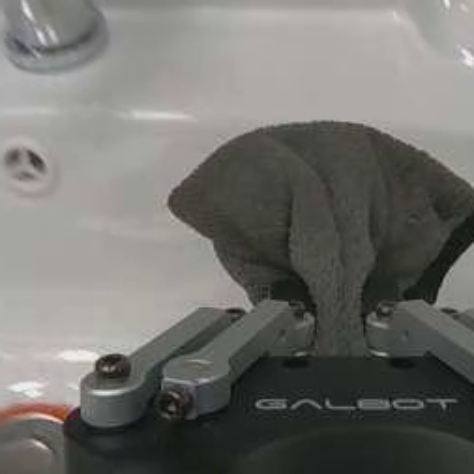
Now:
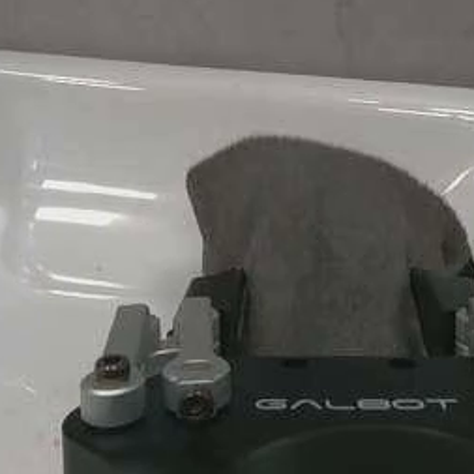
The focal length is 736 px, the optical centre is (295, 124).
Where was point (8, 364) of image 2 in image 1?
out of view
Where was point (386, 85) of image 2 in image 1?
out of view
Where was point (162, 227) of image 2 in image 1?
out of view
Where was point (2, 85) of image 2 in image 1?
out of view
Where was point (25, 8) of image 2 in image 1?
out of view
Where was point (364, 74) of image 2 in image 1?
out of view
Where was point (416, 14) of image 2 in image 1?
out of view
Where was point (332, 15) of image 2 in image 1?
out of view
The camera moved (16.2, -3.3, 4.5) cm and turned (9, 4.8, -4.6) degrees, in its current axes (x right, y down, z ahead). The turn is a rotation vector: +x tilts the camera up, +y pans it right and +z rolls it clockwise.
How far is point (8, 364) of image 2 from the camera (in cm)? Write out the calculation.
Match in image 1: out of view, so can't triangulate
Depth by eye ≈ 27.1 cm
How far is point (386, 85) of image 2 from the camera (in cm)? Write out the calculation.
Match in image 1: out of view, so can't triangulate
Depth by eye ≈ 33.5 cm
